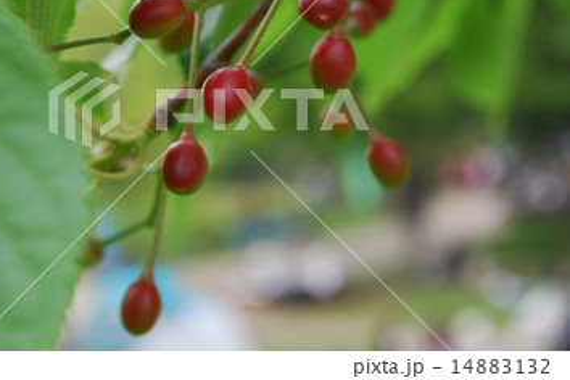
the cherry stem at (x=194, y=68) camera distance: 25.5 cm
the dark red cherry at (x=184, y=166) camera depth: 25.7 cm
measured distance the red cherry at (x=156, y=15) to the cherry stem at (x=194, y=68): 1.2 cm
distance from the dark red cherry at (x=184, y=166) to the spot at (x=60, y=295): 8.5 cm
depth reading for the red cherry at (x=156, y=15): 25.0 cm
